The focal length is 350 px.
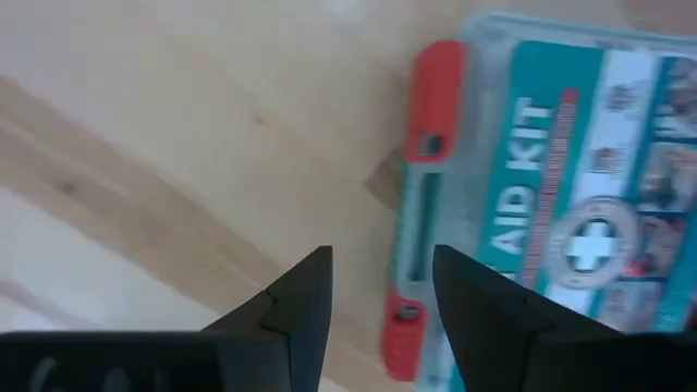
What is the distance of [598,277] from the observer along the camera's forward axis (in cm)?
12.5

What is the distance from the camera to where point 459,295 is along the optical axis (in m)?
0.09

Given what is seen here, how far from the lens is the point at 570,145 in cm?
11.0

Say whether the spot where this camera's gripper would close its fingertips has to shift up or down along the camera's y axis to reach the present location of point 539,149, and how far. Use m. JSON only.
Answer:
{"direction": "up", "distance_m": 0.034}

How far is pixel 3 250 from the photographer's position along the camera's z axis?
14.3 cm

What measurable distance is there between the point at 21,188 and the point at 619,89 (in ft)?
0.70

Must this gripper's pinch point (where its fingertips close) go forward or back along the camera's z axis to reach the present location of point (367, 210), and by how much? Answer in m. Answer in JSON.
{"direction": "forward", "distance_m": 0.052}

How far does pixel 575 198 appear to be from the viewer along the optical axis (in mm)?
116

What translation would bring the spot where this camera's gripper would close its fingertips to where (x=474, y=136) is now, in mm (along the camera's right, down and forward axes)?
(29, -39, 4)

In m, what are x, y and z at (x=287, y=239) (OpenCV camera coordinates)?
(-0.028, 0.018, 0.160)

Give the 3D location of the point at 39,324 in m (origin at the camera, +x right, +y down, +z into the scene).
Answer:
(-0.137, 0.055, 0.154)

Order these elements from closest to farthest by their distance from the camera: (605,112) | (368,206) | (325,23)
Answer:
(605,112)
(325,23)
(368,206)

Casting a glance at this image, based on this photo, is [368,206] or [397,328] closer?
[397,328]

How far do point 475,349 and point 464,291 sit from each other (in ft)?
0.04

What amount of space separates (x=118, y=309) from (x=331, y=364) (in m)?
0.10

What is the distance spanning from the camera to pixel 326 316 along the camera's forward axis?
3.59 inches

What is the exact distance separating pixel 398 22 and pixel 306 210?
86 mm

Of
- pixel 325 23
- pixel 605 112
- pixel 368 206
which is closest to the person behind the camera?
pixel 605 112

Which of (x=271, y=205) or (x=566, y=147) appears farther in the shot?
(x=271, y=205)

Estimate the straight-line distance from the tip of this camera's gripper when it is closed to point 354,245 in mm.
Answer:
57

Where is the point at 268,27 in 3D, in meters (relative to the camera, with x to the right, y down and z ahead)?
(-0.031, -0.065, 0.134)

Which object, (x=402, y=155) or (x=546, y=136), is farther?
(x=402, y=155)

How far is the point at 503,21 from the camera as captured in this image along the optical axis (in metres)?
0.11

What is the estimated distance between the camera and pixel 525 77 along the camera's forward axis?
103 mm

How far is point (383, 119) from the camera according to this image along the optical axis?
5.93 inches

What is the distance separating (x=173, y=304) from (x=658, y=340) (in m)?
0.17

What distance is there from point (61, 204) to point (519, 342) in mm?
168
